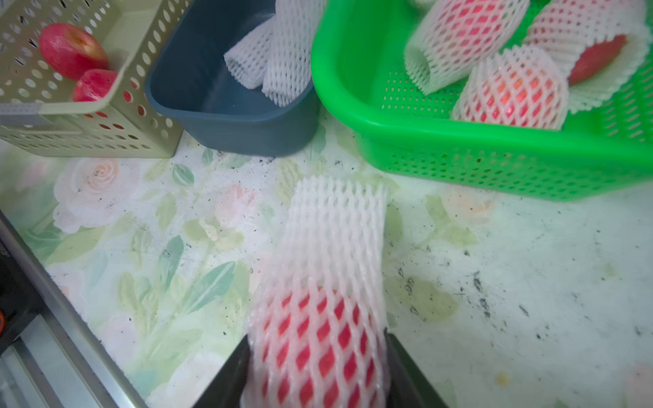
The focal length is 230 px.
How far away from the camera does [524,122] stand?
0.504 feet

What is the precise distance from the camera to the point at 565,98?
0.493 feet

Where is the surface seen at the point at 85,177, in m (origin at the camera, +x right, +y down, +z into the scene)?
(-0.270, -0.038, 0.262)

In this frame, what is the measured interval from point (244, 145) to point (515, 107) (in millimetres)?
216

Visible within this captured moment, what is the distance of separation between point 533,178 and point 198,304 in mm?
276

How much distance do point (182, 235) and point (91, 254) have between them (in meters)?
0.095

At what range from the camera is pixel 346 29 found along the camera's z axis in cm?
17.0

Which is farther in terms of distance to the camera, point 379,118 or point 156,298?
point 156,298

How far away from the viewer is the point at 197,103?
26.2cm

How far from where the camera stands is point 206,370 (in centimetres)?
18.0

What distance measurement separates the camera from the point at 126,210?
9.42 inches

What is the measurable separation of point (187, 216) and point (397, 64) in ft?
0.904

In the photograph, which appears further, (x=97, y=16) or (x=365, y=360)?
(x=97, y=16)

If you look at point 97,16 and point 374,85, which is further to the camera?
point 97,16

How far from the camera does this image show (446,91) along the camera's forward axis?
23.9 cm

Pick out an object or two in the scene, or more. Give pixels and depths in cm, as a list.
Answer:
- wrapped apple (318, 336): 8.2 cm
- beige basket (116, 138): 22.7 cm

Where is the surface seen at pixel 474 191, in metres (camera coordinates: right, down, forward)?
(0.138, -0.018, 0.205)

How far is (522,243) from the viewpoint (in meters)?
0.186
